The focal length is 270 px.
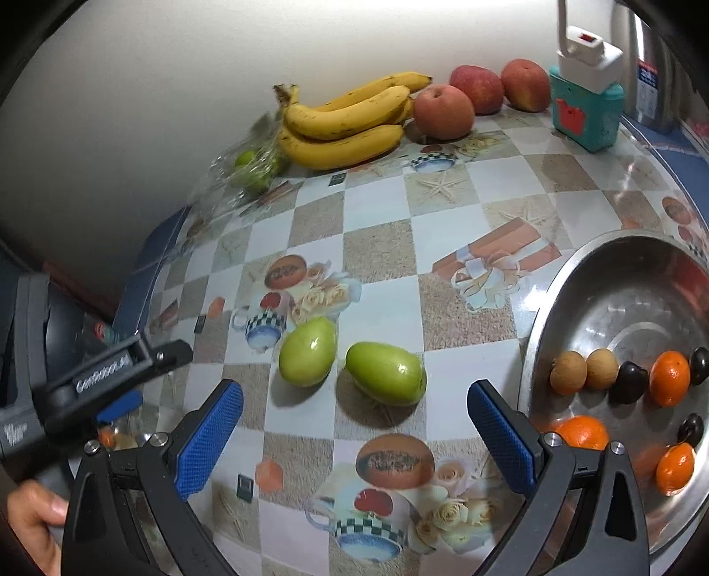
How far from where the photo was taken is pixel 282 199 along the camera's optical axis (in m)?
0.33

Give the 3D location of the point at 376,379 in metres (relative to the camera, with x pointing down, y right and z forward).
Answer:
(0.044, 0.014, 0.155)

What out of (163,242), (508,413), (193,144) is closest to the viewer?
(508,413)

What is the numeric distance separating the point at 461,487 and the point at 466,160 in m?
0.29

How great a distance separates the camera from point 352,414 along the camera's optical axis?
0.600 ft

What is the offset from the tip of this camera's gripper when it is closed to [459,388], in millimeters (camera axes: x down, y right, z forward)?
(18, 68, 32)

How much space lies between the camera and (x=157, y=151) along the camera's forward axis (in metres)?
0.40

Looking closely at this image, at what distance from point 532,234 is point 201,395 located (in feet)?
1.16

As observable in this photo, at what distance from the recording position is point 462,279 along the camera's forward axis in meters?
0.19

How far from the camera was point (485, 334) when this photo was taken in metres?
0.17

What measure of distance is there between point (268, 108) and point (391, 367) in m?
0.45

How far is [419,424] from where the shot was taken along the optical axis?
16.2cm

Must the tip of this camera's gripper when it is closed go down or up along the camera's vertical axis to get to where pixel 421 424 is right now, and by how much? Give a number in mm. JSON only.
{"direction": "down", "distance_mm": 41}

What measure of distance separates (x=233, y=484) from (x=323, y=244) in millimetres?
247

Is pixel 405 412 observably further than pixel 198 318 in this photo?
No

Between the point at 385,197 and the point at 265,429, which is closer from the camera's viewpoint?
the point at 265,429

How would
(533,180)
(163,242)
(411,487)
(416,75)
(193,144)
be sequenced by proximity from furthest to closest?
(163,242) → (193,144) → (416,75) → (533,180) → (411,487)

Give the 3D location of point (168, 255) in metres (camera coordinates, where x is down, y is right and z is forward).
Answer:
(-0.100, -0.372, 0.450)

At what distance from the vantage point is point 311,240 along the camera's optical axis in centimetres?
27.4

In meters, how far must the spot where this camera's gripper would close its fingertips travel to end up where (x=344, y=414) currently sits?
0.07

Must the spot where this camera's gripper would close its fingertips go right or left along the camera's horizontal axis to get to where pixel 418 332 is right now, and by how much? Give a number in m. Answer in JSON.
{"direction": "right", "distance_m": 0.045}

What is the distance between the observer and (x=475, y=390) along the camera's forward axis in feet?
0.33

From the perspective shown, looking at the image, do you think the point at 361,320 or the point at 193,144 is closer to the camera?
the point at 361,320

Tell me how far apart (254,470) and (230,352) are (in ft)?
0.40

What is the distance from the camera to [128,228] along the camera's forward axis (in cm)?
58.8

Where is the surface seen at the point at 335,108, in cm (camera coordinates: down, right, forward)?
(-25.5, -2.3, 28.5)

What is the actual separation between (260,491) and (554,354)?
241 mm
